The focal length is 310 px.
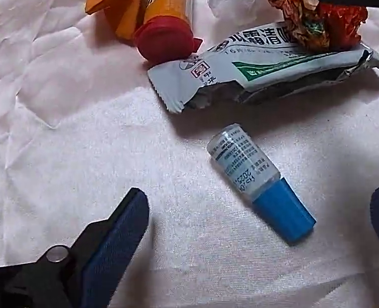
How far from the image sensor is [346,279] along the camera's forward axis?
11.9cm

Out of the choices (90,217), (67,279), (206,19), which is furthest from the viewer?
(206,19)

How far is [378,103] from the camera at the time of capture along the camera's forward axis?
0.150m

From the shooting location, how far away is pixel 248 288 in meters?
0.124

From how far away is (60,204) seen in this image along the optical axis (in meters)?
0.145

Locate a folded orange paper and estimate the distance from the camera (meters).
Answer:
[115,1], 0.162 meters

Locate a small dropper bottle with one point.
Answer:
(259, 180)

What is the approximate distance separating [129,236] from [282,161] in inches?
3.16

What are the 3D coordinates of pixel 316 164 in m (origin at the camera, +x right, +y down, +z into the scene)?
(0.061, 0.006, 0.141)

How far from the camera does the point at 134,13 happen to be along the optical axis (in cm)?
16.4

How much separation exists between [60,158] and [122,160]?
0.118 ft

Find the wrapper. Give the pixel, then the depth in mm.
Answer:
[322,16], 124 mm

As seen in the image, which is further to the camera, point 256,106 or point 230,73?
point 256,106

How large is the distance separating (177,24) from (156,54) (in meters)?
0.021

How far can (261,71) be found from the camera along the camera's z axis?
0.129 meters

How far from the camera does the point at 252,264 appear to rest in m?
0.128

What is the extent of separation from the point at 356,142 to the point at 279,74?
0.059m

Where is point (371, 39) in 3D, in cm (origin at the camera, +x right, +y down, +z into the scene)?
(11.9, -7.5, 16.7)

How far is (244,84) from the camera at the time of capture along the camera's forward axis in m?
0.124

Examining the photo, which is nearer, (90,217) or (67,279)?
(67,279)

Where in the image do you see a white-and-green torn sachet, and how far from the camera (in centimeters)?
(267, 71), 12.8 centimeters
